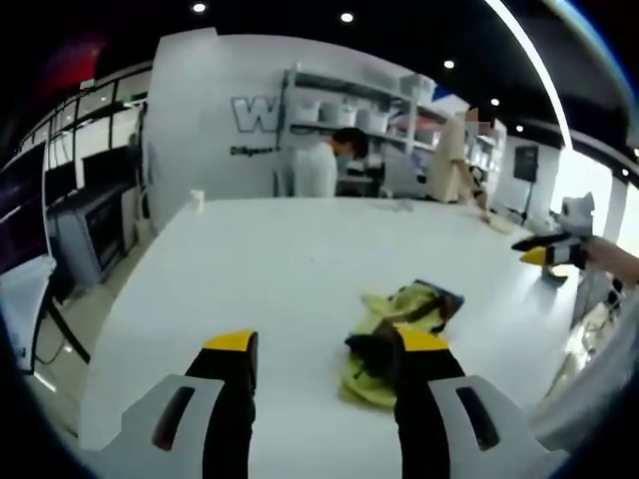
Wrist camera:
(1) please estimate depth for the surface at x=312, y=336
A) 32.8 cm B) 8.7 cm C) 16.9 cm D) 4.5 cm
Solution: A)
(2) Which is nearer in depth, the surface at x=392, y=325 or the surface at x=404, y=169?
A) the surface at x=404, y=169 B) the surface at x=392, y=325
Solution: B)
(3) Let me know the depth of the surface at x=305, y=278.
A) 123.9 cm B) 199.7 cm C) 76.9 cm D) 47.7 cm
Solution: D)
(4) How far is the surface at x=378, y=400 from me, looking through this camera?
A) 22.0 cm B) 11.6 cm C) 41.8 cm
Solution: A)
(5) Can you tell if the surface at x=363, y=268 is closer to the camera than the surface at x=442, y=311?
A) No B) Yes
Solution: A)
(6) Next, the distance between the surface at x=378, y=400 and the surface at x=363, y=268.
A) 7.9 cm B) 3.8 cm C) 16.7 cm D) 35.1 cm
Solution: D)
